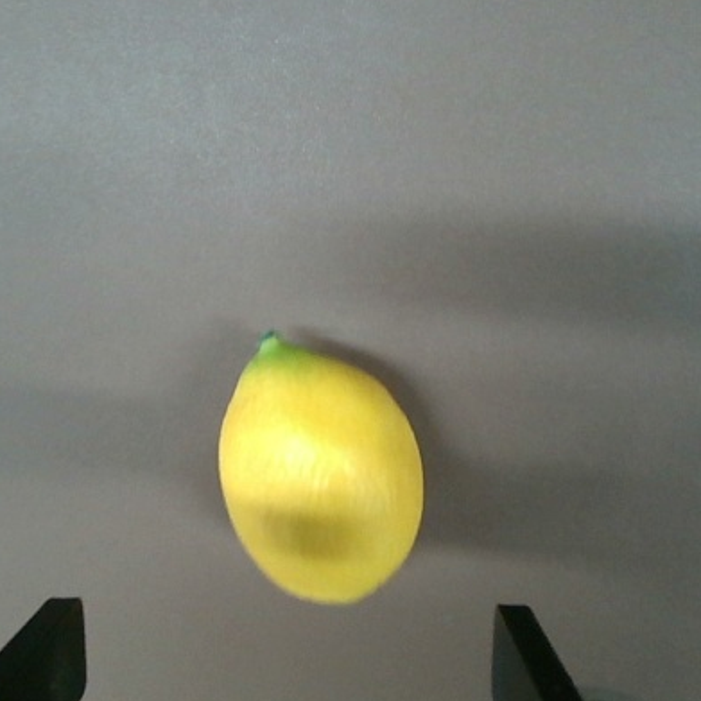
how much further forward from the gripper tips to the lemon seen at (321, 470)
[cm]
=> 4.1 cm
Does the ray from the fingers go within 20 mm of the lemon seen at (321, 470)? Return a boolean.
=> false
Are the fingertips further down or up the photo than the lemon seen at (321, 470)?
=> down
